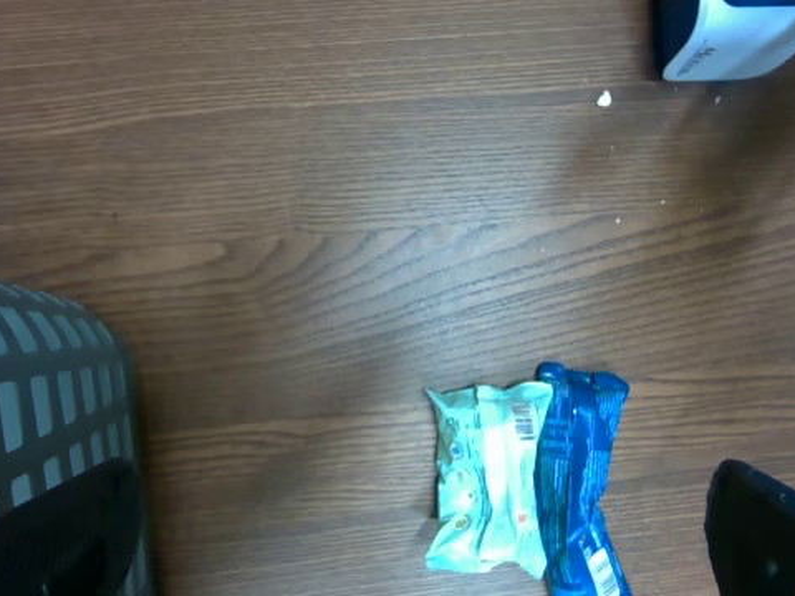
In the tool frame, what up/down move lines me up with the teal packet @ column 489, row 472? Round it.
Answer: 7 inches down.
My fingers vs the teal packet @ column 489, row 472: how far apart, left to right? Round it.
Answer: 2 inches right.
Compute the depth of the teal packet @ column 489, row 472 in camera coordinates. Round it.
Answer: 14 inches.
